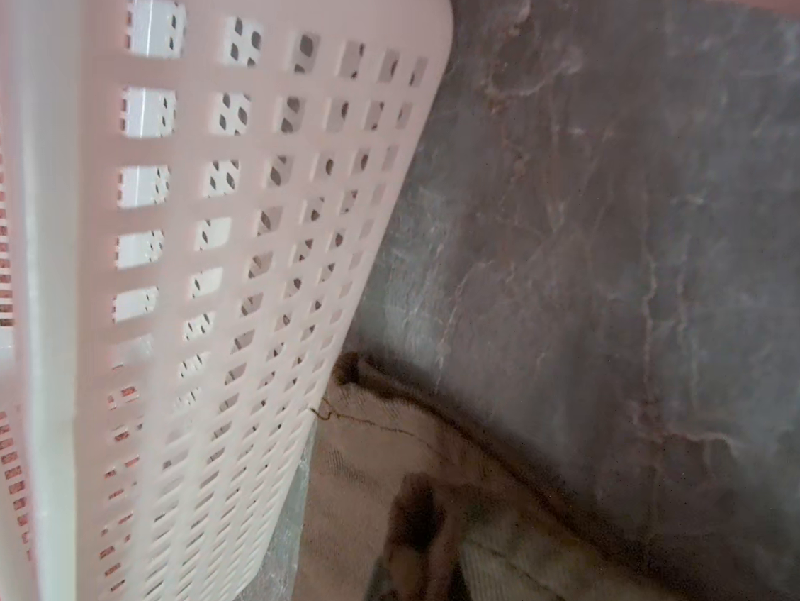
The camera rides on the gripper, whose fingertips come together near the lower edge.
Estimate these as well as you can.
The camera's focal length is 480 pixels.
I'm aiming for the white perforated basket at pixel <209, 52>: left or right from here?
Left.

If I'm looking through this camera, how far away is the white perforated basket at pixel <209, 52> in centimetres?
7.0 cm.

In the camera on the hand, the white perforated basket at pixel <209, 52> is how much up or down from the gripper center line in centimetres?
8.8 cm up.

